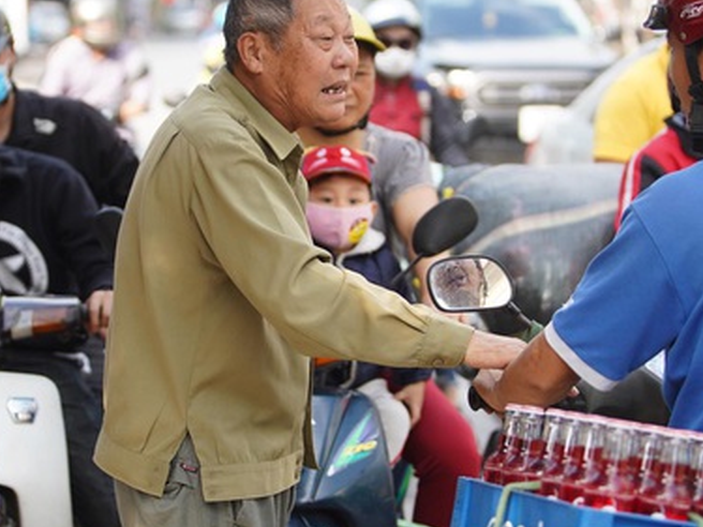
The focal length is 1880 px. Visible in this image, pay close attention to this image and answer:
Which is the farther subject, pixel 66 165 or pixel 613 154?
pixel 613 154

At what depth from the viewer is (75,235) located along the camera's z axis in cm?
517

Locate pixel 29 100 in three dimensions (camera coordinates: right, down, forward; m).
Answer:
(-1.09, -0.55, 6.29)

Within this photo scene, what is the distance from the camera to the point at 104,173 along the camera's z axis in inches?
251

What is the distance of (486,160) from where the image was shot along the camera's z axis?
55.0 feet

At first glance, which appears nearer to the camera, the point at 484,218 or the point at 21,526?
the point at 21,526

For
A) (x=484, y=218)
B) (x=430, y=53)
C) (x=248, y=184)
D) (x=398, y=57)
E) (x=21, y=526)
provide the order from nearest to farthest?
(x=248, y=184), (x=21, y=526), (x=484, y=218), (x=398, y=57), (x=430, y=53)

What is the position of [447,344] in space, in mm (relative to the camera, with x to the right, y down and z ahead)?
(170, 143, 3352)

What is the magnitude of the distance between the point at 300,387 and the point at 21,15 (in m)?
32.5

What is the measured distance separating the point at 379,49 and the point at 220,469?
264 cm

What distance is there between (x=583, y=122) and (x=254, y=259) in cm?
644

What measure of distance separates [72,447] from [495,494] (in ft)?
7.45

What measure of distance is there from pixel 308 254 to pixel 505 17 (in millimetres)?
14325

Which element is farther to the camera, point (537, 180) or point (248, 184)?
point (537, 180)

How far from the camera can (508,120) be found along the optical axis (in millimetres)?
16337

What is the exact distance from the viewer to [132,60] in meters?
11.6

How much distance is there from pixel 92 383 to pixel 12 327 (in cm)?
58

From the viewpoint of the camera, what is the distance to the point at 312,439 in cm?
392

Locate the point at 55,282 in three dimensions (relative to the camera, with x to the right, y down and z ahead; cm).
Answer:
(-85, 5, 534)

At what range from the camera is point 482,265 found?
3.49 meters

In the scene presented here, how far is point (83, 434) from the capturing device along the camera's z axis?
498 cm

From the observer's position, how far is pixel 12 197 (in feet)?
17.0

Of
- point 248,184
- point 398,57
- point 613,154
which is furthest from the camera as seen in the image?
point 398,57
